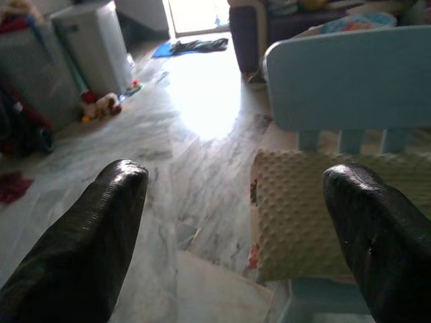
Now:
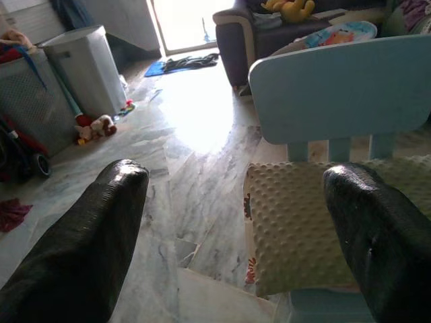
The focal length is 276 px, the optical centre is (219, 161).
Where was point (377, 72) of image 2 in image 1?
[399, 62]
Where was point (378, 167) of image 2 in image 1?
[389, 162]
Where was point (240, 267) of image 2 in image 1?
[239, 253]
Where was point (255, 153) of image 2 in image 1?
[261, 142]
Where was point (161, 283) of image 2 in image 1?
[160, 264]
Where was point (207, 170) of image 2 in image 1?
[211, 156]
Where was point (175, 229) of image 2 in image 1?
[176, 212]
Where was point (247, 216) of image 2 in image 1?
[253, 202]
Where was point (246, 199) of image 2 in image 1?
[253, 185]
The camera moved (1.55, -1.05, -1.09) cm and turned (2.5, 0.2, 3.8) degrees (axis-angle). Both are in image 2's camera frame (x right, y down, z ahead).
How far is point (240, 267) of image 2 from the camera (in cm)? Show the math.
Same point in image 1: (239, 253)
Lens distortion: small
Corrected for the turn = (239, 253) rotated by (-2.5, -0.2, -3.8) degrees = (245, 265)
Shift in x = 245 - 240 = 5 px, too small to triangulate
Estimated depth ≈ 91.8 cm
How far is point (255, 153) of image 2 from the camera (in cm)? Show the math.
Same point in image 1: (261, 142)
Lens distortion: small
Corrected for the turn = (261, 142) rotated by (-2.5, -0.2, -3.8) degrees = (259, 151)
Shift in x = 259 - 255 = 4 px, too small to triangulate
Estimated depth ≈ 136.0 cm
